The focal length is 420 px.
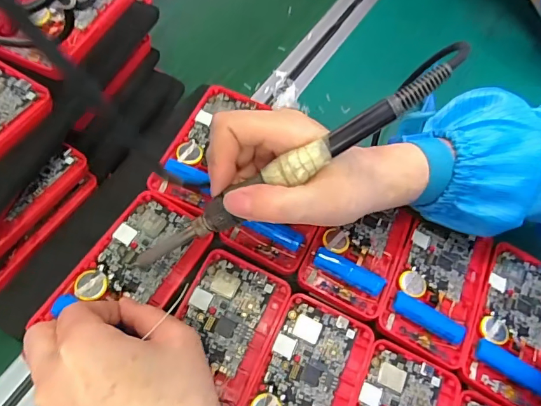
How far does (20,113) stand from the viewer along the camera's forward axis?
0.28 metres

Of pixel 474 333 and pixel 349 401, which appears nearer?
pixel 349 401

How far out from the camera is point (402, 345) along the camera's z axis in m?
0.28

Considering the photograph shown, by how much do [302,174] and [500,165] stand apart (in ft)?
0.47

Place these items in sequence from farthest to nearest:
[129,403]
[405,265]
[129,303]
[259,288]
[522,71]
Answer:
[522,71], [405,265], [259,288], [129,303], [129,403]

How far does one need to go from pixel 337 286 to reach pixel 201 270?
0.10 metres

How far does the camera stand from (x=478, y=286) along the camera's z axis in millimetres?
318

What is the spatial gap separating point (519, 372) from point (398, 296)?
9.0 cm

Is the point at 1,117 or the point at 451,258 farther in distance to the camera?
the point at 451,258

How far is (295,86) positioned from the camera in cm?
47.1

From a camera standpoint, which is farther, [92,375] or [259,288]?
[259,288]

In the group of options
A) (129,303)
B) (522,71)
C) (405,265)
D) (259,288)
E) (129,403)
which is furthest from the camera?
(522,71)

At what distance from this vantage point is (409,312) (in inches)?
11.48

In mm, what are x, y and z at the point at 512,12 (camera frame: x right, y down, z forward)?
(326, -258, 588)

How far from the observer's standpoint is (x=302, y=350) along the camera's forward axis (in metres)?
0.27

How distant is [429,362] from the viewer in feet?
0.93

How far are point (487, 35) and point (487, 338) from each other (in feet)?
1.44

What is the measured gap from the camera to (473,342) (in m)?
0.30

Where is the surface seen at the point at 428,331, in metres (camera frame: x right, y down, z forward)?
(0.109, 0.090, 0.296)

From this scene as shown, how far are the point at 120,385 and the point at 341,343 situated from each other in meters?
0.15

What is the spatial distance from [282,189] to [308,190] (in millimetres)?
14

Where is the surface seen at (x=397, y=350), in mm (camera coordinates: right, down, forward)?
(84, 99, 283)

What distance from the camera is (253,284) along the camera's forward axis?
0.29 meters
